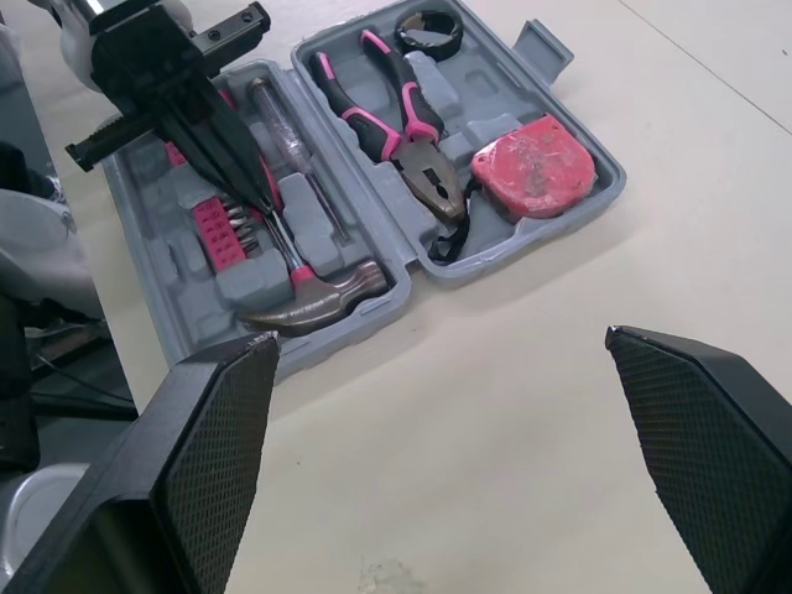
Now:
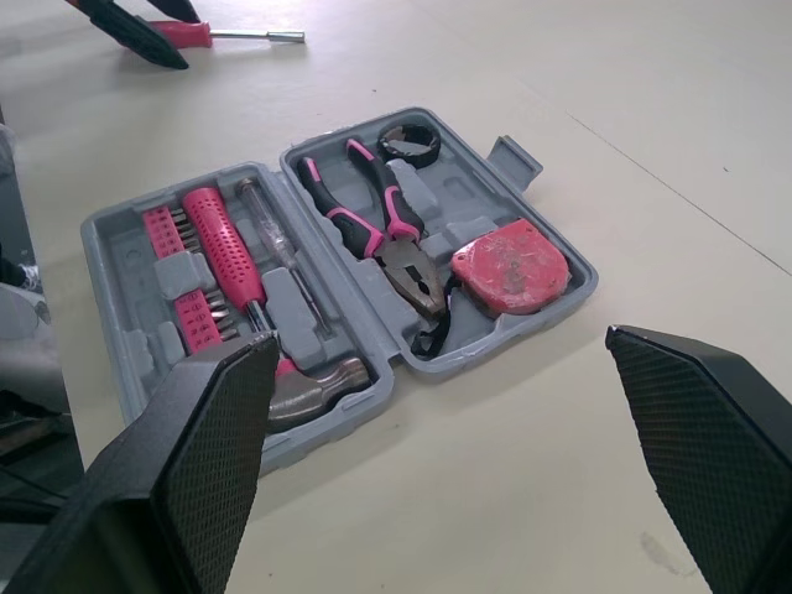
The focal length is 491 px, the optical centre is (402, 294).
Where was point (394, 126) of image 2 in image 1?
[412, 13]
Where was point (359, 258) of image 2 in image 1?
[376, 161]
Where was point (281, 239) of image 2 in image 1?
[296, 143]
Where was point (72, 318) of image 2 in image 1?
[97, 229]
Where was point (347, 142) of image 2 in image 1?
[361, 34]
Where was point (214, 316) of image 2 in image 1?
[233, 223]
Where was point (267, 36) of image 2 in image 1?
out of view
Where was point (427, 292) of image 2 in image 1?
[446, 196]
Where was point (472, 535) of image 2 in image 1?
[485, 430]
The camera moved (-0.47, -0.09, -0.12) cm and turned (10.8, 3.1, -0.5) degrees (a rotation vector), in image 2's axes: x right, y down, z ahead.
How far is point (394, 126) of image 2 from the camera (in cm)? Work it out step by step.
In image 1: (412, 13)
Lens distortion: small
Without the rotation = (412, 13) rotated by (-10.8, -3.1, 0.5) degrees = (387, 125)
Disparity in x = 387 - 394 = -7 px, too small to triangulate
Estimated depth ≈ 36.3 cm
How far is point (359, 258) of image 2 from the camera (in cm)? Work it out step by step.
In image 1: (376, 161)
Lens distortion: small
Without the rotation = (376, 161) rotated by (-10.8, -3.1, 0.5) degrees = (351, 256)
Disparity in x = 351 - 359 = -8 px, too small to triangulate
Estimated depth ≈ 29.2 cm
